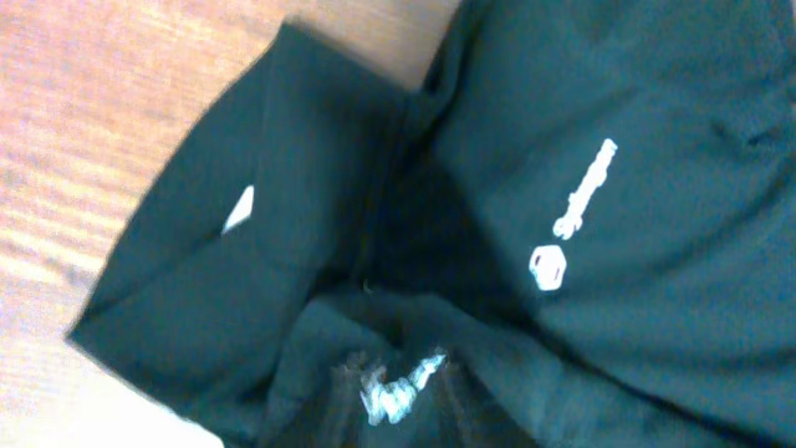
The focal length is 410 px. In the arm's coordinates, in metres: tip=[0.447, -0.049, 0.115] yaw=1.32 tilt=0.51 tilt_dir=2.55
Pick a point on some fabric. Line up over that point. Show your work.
Fabric: pixel (416, 184)
Going straight down, the gripper lands at: (358, 297)
Error right in the picture ~ 0.031 m
Error up in the picture ~ 0.059 m
Picture right, in the arm's axes = (cos(yaw), sin(yaw)) = (cos(1.32), sin(1.32)) = (0.248, 0.969)
Picture up, in the arm's axes = (-sin(yaw), cos(yaw)) = (-0.969, 0.248)
Move = error right * picture right + error up * picture up = 0.031 * (0.248, 0.969) + 0.059 * (-0.969, 0.248) = (-0.049, 0.045) m
New position = tip + move = (0.447, -0.049) + (-0.049, 0.045) = (0.398, -0.004) m
Distance to move = sqrt((-0.049)**2 + 0.045**2) = 0.067 m
Lined up before the move (within 0.02 m)? 0.067 >= 0.02, so no
